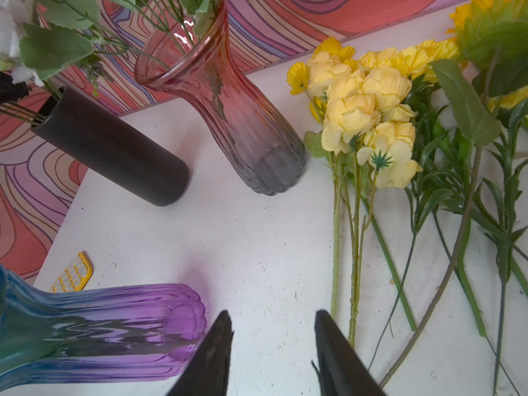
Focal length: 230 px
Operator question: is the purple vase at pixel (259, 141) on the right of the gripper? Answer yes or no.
No.

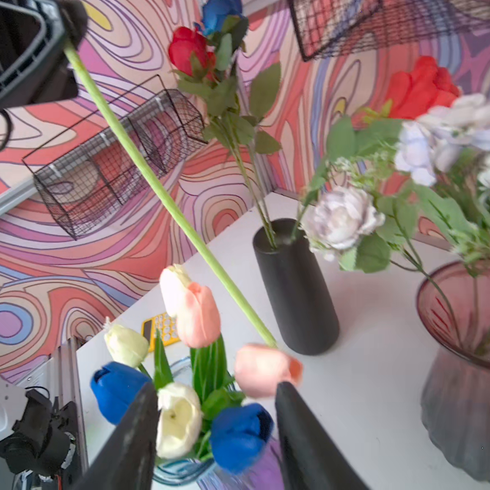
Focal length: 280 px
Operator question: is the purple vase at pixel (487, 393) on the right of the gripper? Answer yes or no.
Yes.

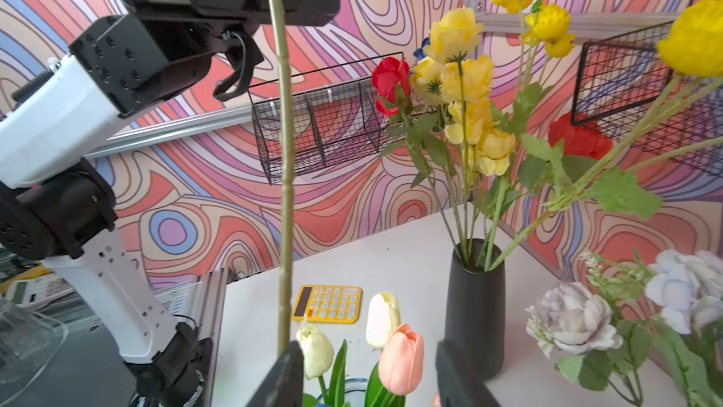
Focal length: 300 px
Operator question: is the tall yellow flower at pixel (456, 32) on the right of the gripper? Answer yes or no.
Yes.

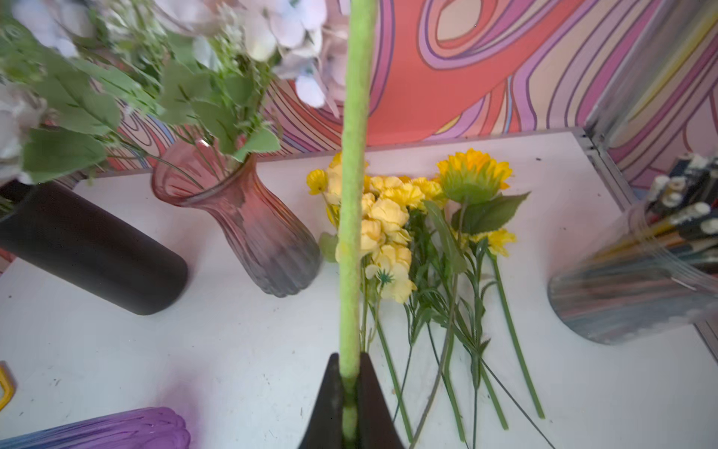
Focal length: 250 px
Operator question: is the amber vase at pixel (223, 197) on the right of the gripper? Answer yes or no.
No.

